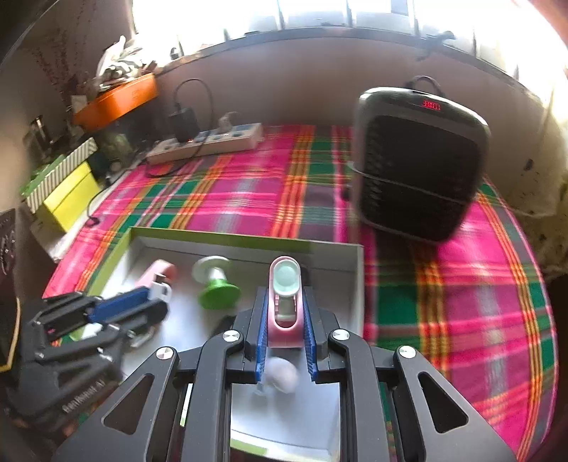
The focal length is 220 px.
Based on this photo, what's the distance between the surface at [113, 136] and the surface at [248, 110]? Roughly is fine. Tell me briefly.
Just about 14 inches.
Let me know whether the surface at [283, 246] is farther from the camera than 3.2 inches. True or false?
True.
What's the front-to-back distance from the surface at [130, 312] to the surface at [138, 163], relative to the camera? Roughly is fine. Tell me briefly.
Around 13 inches, I think.
